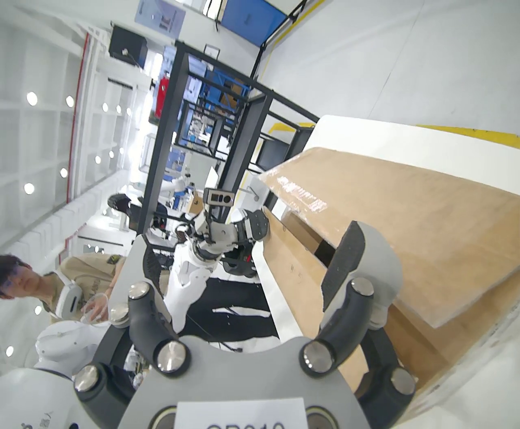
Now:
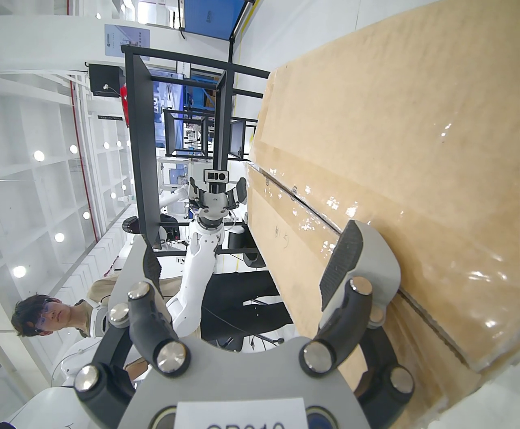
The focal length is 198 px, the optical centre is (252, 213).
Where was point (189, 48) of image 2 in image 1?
[220, 42]
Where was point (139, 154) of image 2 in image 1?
[162, 145]
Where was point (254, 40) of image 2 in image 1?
[284, 56]
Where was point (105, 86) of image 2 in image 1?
[125, 51]
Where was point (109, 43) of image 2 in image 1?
[141, 11]
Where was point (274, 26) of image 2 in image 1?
[308, 51]
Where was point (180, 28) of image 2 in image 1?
[216, 20]
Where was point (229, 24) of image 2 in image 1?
[264, 32]
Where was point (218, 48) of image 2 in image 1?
[248, 52]
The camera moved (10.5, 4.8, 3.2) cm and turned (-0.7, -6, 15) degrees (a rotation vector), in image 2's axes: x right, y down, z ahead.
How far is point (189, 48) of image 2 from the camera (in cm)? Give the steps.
Same point in image 1: (220, 42)
Lens distortion: too large to triangulate
Depth by eye ≈ 336.7 cm
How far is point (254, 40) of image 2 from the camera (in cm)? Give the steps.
Same point in image 1: (284, 56)
Lens distortion: too large to triangulate
Depth by eye ≈ 260.0 cm
